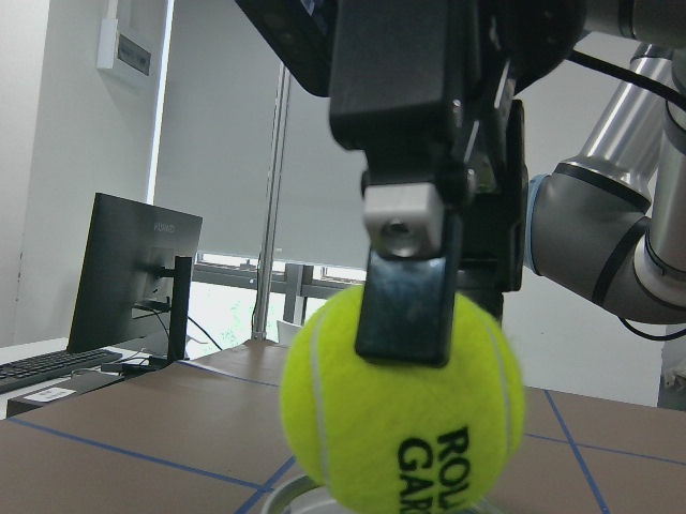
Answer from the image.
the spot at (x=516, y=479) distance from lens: 68.9 cm
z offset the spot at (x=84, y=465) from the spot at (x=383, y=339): 46.7 cm
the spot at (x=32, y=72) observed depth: 211.8 cm
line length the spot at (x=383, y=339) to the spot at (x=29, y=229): 244.6 cm
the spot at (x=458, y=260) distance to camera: 12.5 cm
